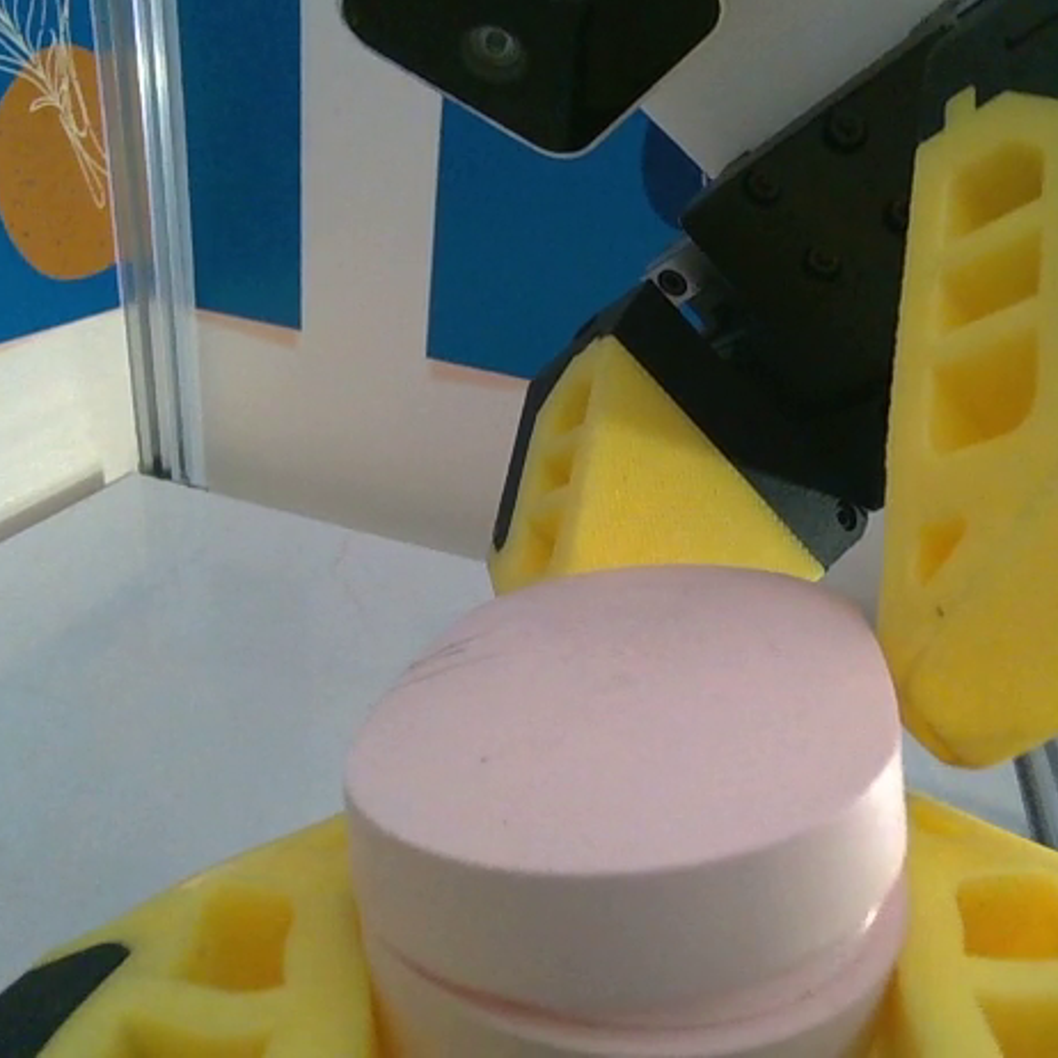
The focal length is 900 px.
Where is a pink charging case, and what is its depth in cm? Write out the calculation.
Position in the image: (630, 816)
Opposite edges: (349, 812), (903, 812)
Apparent size = 903 - 349 = 554 px
Physical size ~ 3.7 cm
Distance from the camera = focal length * physical size / apparent size = 900 * 3.7 / 554 = 6.0 cm
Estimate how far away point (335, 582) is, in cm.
64.7
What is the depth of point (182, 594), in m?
0.61
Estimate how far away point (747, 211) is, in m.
0.14
